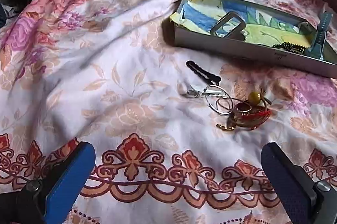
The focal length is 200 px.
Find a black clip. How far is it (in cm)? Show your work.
Pixel: (203, 71)
Endpoints: (185, 64), (219, 83)
Span in the image = √((219 - 185)² + (83 - 64)²) = 39 px
True span ≈ 5.7 cm
Depth = focal length · true span / span in the image = 200 · 5.7 / 39 = 29.2 cm
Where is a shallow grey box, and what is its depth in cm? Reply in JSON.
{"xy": [256, 53], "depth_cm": 31.1}
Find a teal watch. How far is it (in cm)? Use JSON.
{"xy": [319, 37], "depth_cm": 30.8}
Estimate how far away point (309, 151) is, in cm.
17.4
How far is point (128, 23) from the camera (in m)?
0.31
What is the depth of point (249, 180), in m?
0.14
